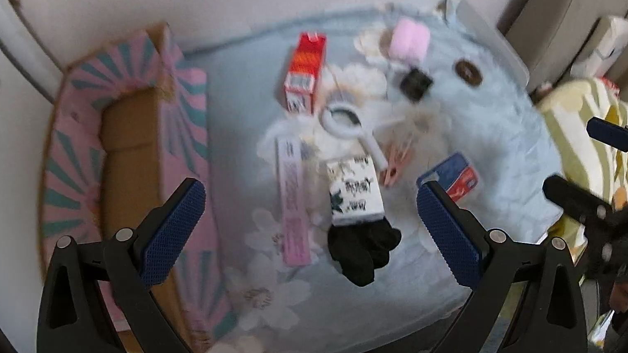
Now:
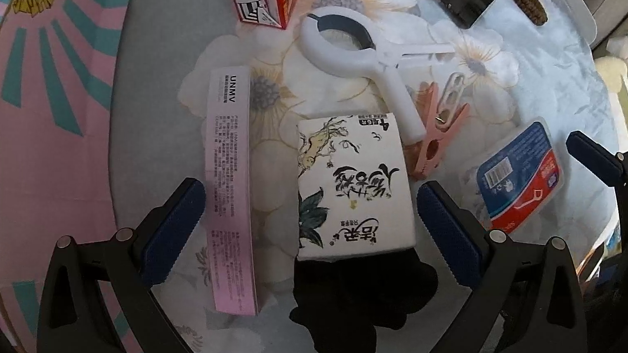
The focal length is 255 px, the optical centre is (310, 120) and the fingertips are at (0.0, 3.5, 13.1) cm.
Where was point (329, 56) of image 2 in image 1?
[338, 130]
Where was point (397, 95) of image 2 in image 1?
[373, 147]
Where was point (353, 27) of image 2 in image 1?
[349, 114]
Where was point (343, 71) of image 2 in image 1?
[346, 137]
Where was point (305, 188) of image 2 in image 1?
[332, 191]
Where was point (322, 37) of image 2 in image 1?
[334, 120]
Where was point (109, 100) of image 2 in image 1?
[207, 154]
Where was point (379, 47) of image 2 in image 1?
[363, 123]
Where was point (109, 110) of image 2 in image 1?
[208, 161]
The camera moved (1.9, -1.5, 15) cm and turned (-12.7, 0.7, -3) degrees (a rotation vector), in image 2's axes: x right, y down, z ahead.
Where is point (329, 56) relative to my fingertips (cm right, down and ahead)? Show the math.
Same point in image 1: (338, 130)
Lens distortion: too large to triangulate
Depth: about 14.3 cm
Right of the camera = (x - centre x) * depth / focal length = (329 - 310) * 14.3 / 255 = 1.1 cm
Down from the camera = (y - centre y) * depth / focal length = (56 - 120) * 14.3 / 255 = -3.6 cm
Offset = (right, down, depth) - fingertips = (1.1, -3.6, 14.3) - (0.0, 3.5, 13.1) = (1.1, -7.1, 1.2) cm
Between the fingers? no
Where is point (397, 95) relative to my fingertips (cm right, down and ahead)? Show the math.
Same point in image 1: (373, 147)
Lens distortion: too large to triangulate
Depth: about 13.8 cm
Right of the camera: about 4.9 cm
Down from the camera: about -1.4 cm
Offset = (right, down, depth) - fingertips = (4.9, -1.4, 13.8) - (0.0, 3.5, 13.1) = (4.9, -4.9, 0.7) cm
Between the fingers? no
